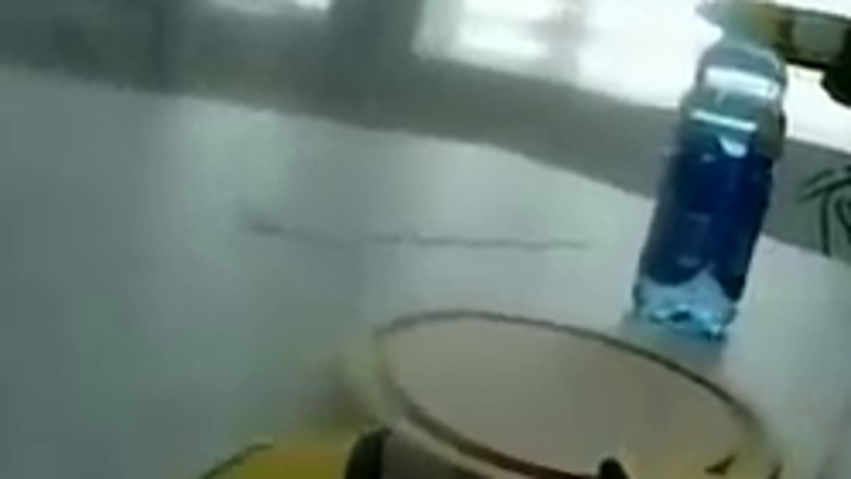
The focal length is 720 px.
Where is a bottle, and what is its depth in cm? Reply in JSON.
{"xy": [719, 179], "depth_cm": 43.1}
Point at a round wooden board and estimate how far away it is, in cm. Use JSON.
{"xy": [507, 412], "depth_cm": 23.5}
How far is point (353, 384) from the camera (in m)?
0.232
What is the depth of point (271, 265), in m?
0.378
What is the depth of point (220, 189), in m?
0.514
